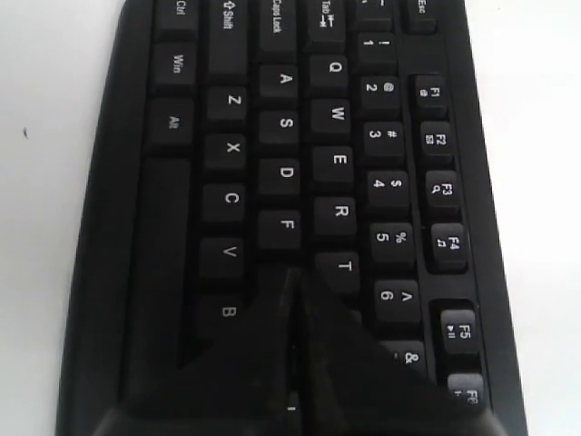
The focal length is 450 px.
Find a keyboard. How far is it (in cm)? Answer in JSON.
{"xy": [289, 132], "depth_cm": 16.1}
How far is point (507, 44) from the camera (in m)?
0.20
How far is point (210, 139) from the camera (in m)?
0.16
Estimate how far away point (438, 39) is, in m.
0.18
